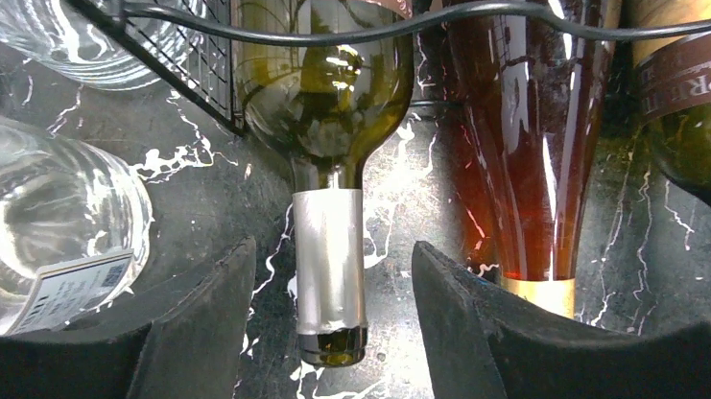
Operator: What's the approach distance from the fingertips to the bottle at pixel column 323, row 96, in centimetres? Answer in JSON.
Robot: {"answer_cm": 4.7}
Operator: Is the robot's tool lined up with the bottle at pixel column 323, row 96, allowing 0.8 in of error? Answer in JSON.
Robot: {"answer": false}
